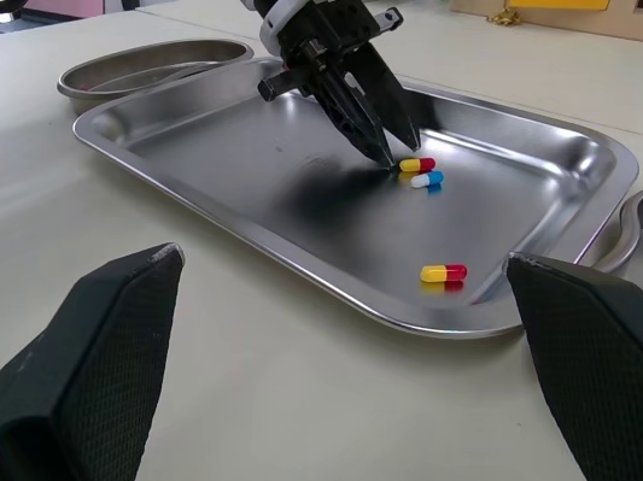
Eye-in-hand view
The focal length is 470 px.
The distance from the camera to pixel (561, 381) comes out to three inches.
The estimated depth of pixel (556, 232) from the camera is nine inches.
Given pixel (586, 216) and pixel (217, 445), the farther one from the lens is pixel (586, 216).
As far as I can tell, pixel (530, 203) is ten inches from the camera.
As far as I can tell, pixel (439, 135) is thirteen inches from the camera.
